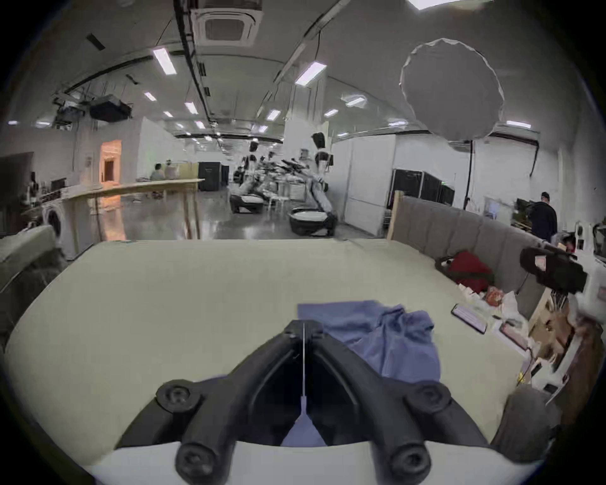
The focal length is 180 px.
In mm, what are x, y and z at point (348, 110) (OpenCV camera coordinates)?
(2188, -6350, 6912)

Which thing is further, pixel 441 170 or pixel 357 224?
pixel 441 170

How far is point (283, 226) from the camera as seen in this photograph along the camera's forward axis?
10.047 feet

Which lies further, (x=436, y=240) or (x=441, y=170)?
(x=441, y=170)

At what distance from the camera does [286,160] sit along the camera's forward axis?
2136 mm

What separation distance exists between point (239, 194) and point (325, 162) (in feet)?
6.643

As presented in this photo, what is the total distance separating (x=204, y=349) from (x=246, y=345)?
0.091 meters

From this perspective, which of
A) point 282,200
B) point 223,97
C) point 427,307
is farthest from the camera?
point 223,97

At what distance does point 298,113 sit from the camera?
4.978 meters

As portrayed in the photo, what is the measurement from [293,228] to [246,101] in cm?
755.0

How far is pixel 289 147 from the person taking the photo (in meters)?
5.378

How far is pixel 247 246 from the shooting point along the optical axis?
85.7 cm

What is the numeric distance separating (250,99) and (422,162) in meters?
7.853

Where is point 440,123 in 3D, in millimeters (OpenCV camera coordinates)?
(1046, -910, 893)

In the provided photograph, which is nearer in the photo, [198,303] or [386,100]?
[198,303]

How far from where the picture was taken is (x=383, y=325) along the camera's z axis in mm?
391

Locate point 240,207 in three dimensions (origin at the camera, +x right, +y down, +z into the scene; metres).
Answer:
(-1.272, -0.726, 3.484)

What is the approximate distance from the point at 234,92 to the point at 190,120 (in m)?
2.309

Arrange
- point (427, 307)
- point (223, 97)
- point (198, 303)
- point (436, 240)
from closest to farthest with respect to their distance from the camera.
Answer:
1. point (198, 303)
2. point (427, 307)
3. point (436, 240)
4. point (223, 97)

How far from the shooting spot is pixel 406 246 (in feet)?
3.651

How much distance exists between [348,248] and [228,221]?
2.612m

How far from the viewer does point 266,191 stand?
4.807 meters

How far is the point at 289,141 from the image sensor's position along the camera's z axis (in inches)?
209.03
